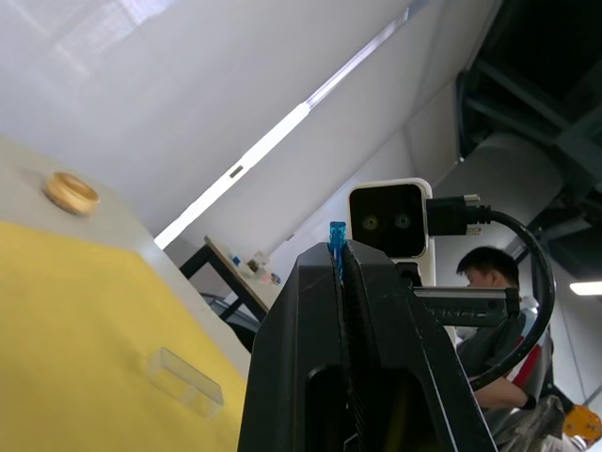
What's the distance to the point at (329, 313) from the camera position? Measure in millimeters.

65 mm

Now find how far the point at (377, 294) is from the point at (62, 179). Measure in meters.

0.620 m

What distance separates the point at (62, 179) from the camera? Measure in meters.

0.557 m

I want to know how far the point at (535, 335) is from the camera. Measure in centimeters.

15.7 cm

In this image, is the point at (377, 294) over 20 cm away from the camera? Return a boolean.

False

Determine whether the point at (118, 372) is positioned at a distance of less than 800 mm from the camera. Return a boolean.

True

